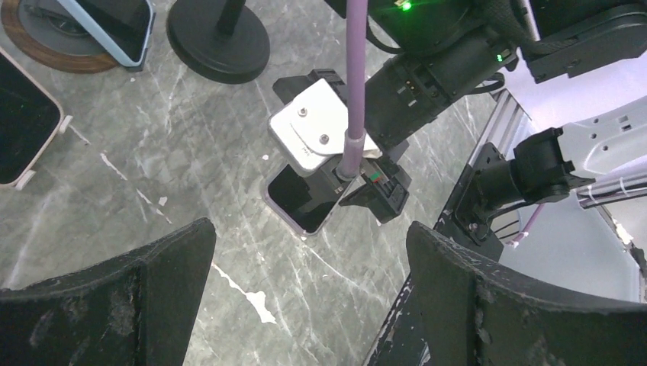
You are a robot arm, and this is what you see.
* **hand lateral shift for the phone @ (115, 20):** Left 16.8 cm.
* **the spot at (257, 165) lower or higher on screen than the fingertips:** Higher.
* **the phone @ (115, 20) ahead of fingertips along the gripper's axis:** 19.4 cm.
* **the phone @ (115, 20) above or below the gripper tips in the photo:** Above.
